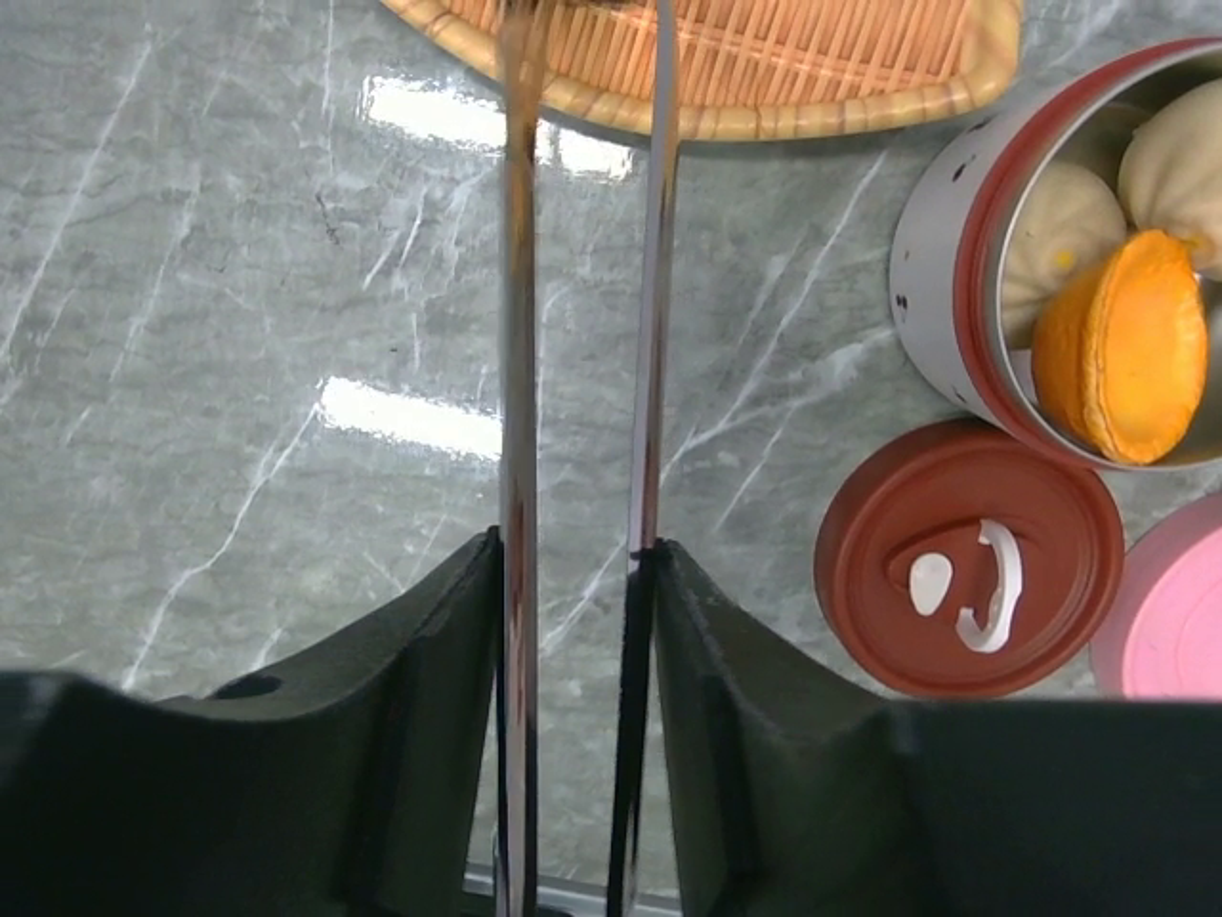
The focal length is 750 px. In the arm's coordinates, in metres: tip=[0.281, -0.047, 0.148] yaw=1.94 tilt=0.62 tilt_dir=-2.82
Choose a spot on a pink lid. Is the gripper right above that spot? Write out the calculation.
Pink lid: at (1156, 648)
Spot straight below the gripper: (582, 414)
Offset right in the image ≈ 0.228 m
Offset up in the image ≈ -0.089 m
Image right, in the arm's axes = (cos(yaw), sin(yaw)) = (cos(1.94), sin(1.94)) = (-0.361, 0.933)
Image up, in the arm's axes = (-sin(yaw), cos(yaw)) = (-0.933, -0.361)
Move = offset right × image right + offset up × image up = 0.228 × (-0.361, 0.933) + (-0.089) × (-0.933, -0.361) = (0.001, 0.245) m
Target = tip + move = (0.281, -0.047) + (0.001, 0.245) = (0.282, 0.198) m
Distance to move = √(0.001² + 0.245²) = 0.245 m
Lined up (within 0.02 m)? 0.245 ≥ 0.02, so no
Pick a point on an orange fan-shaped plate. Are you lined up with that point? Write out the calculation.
Orange fan-shaped plate: at (774, 67)
Spot straight below the gripper: (582, 414)
Offset right in the image ≈ 0.060 m
Offset up in the image ≈ 0.116 m
Image right, in the arm's axes = (cos(yaw), sin(yaw)) = (cos(1.94), sin(1.94)) = (-0.361, 0.933)
Image up, in the arm's axes = (-sin(yaw), cos(yaw)) = (-0.933, -0.361)
Move = offset right × image right + offset up × image up = 0.060 × (-0.361, 0.933) + 0.116 × (-0.933, -0.361) = (-0.130, 0.014) m
Target = tip + move = (0.281, -0.047) + (-0.130, 0.014) = (0.151, -0.033) m
Distance to move = √((-0.130)² + 0.014²) = 0.131 m
Lined up (within 0.02 m)? 0.131 ≥ 0.02, so no
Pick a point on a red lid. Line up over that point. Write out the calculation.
Red lid: at (969, 554)
Spot straight below the gripper: (582, 414)
Offset right in the image ≈ 0.146 m
Offset up in the image ≈ -0.049 m
Image right, in the arm's axes = (cos(yaw), sin(yaw)) = (cos(1.94), sin(1.94)) = (-0.361, 0.933)
Image up, in the arm's axes = (-sin(yaw), cos(yaw)) = (-0.933, -0.361)
Move = offset right × image right + offset up × image up = 0.146 × (-0.361, 0.933) + (-0.049) × (-0.933, -0.361) = (-0.007, 0.154) m
Target = tip + move = (0.281, -0.047) + (-0.007, 0.154) = (0.274, 0.107) m
Distance to move = √((-0.007)² + 0.154²) = 0.154 m
Already lined up (within 0.02 m)? 0.154 ≥ 0.02, so no
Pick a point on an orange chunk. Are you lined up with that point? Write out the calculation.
Orange chunk: at (1127, 363)
Spot straight below the gripper: (582, 414)
Offset right in the image ≈ 0.156 m
Offset up in the image ≈ 0.030 m
Image right, in the arm's axes = (cos(yaw), sin(yaw)) = (cos(1.94), sin(1.94)) = (-0.361, 0.933)
Image up, in the arm's axes = (-sin(yaw), cos(yaw)) = (-0.933, -0.361)
Move = offset right × image right + offset up × image up = 0.156 × (-0.361, 0.933) + 0.030 × (-0.933, -0.361) = (-0.084, 0.135) m
Target = tip + move = (0.281, -0.047) + (-0.084, 0.135) = (0.197, 0.088) m
Distance to move = √((-0.084)² + 0.135²) = 0.159 m
Lined up (within 0.02 m)? 0.159 ≥ 0.02, so no
